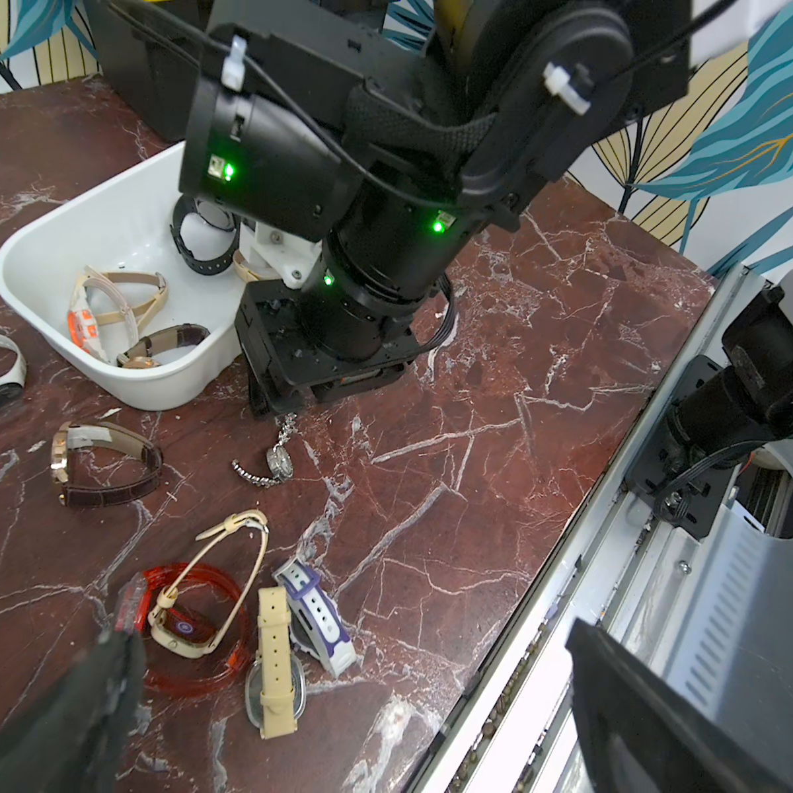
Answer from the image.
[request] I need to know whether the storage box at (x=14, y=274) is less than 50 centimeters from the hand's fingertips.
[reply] yep
